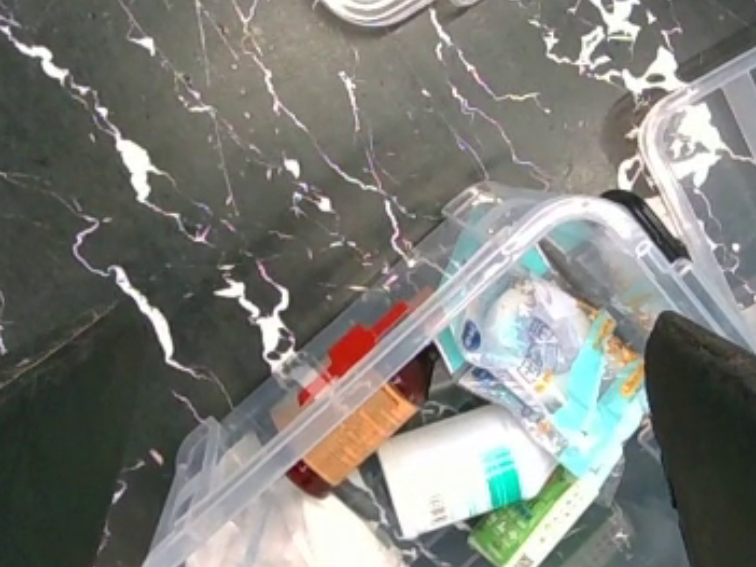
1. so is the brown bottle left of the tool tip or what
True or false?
true
